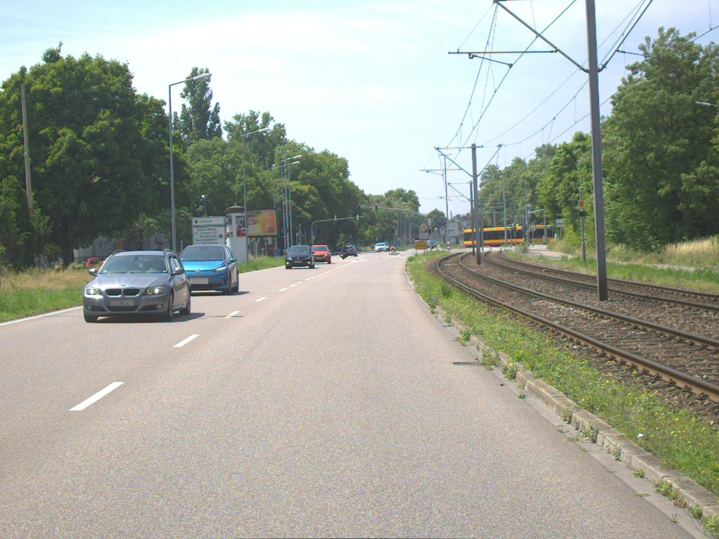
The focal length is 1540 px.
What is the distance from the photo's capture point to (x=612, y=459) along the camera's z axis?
1086 centimetres

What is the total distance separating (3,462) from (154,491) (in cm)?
167

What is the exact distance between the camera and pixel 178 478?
9.83 metres

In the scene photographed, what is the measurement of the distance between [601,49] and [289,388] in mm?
22062

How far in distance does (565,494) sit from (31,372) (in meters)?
9.98

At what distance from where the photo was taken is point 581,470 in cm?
1029

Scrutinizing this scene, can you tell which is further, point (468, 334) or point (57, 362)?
point (468, 334)

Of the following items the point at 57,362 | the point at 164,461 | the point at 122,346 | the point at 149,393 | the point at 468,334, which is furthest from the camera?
the point at 468,334

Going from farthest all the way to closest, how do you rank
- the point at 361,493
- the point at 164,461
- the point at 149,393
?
the point at 149,393, the point at 164,461, the point at 361,493

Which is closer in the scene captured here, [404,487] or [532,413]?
[404,487]

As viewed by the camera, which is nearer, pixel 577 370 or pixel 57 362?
pixel 577 370

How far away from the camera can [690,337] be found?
75.2 feet

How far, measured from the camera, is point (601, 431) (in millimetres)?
12031

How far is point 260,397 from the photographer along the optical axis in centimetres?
1513

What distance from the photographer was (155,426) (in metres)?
12.7

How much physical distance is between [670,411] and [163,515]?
5.47 meters

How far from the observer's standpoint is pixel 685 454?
33.1 ft

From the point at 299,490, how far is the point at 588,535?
2118 mm

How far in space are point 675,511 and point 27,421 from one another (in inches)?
247

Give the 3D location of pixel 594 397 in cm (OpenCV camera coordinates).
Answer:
(216, 117, 1419)

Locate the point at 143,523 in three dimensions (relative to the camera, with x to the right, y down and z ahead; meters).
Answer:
(-1.16, 1.35, 8.25)

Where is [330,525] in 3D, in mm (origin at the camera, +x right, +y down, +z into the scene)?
(-152, 1361, 8225)

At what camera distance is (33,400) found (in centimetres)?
1468
